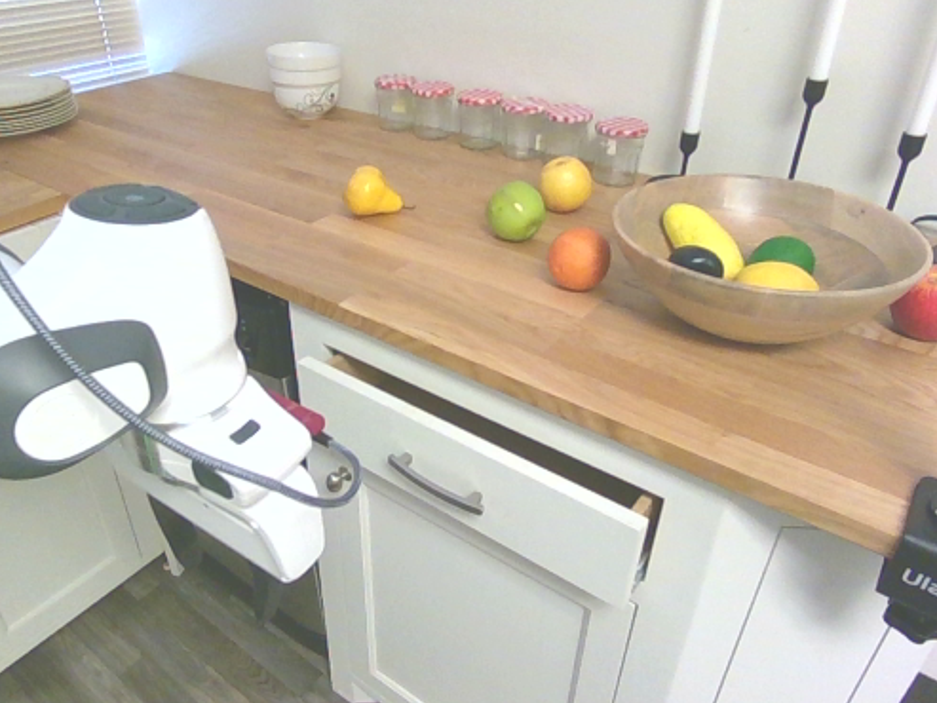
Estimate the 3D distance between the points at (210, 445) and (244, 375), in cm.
5.3
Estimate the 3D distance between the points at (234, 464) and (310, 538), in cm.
8.3
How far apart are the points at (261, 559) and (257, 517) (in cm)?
5.5
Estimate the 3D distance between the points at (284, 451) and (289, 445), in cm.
0.6
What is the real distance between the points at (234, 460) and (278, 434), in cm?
3.4
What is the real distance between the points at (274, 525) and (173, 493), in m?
0.111
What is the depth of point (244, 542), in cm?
49.7
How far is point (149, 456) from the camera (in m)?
0.466
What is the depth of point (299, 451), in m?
0.470
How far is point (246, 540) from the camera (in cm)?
49.4
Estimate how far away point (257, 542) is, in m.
0.484
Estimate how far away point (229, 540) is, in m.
0.511
